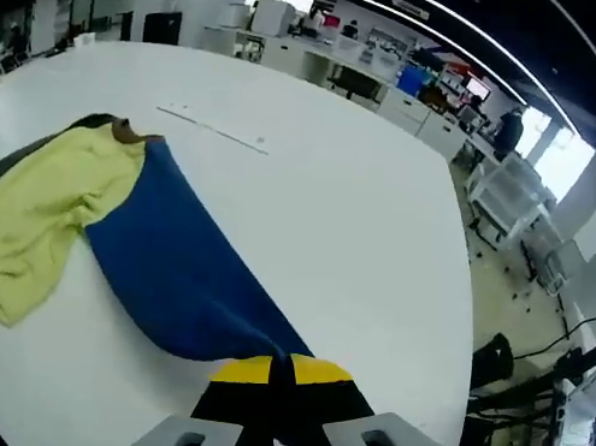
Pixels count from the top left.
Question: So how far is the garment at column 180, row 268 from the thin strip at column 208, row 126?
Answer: About 12.9 in.

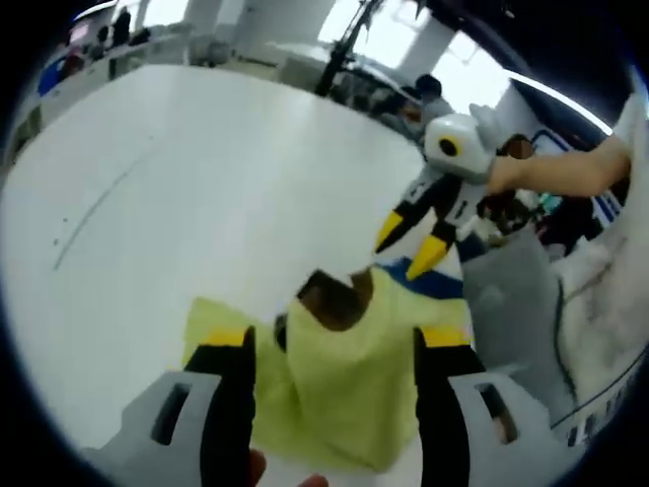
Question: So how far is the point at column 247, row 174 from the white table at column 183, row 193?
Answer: About 3.7 in.

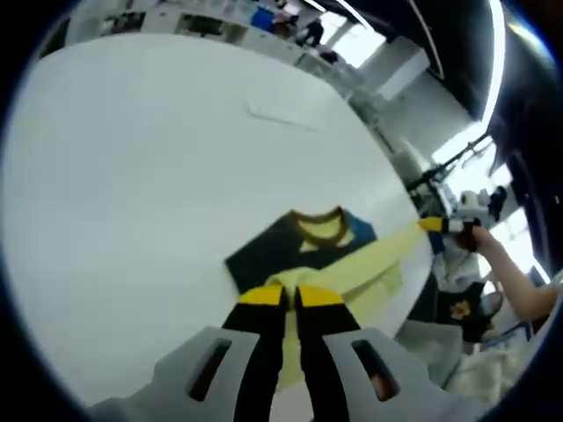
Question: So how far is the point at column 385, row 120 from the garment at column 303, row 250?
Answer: About 216.3 in.

